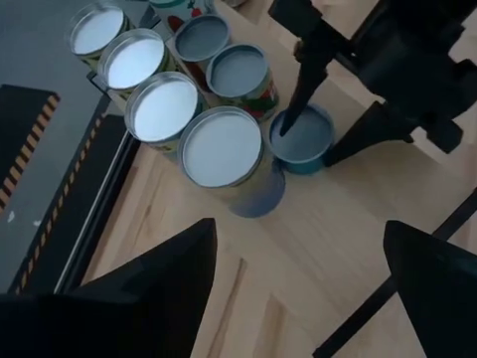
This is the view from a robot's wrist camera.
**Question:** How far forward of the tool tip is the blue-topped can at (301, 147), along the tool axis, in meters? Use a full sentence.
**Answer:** Along the tool axis, the blue-topped can at (301, 147) sits beyond the tool tip by 0.209 m.

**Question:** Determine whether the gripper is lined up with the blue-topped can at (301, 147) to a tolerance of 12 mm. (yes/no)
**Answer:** No.

